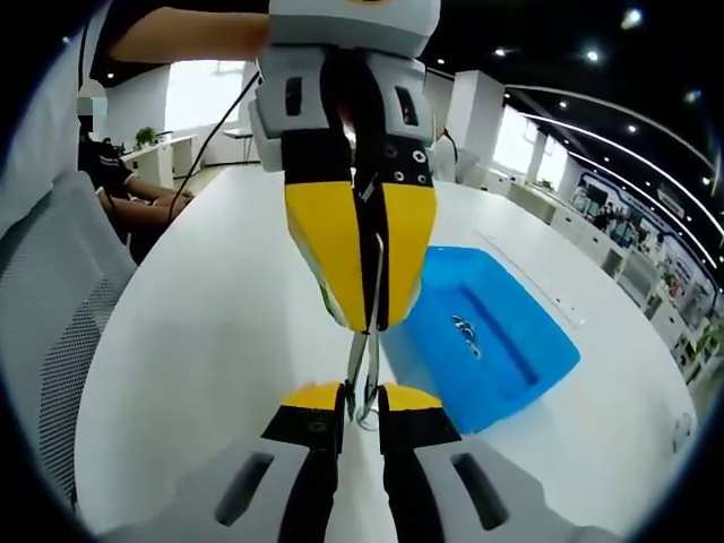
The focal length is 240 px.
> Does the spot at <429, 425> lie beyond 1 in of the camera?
yes
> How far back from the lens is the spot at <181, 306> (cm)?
The z-distance from the camera to the spot at <181, 306> is 17.4 cm.
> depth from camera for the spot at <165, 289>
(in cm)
The spot at <165, 289> sits 18.3 cm from the camera.
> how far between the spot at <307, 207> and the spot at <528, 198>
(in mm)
The vector from the spot at <307, 207> to the spot at <528, 198> has a length of 3329 mm.
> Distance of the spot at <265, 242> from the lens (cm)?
The z-distance from the camera to the spot at <265, 242> is 28.3 cm.
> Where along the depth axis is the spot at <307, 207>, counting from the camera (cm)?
The camera sees the spot at <307, 207> at a depth of 6.7 cm.
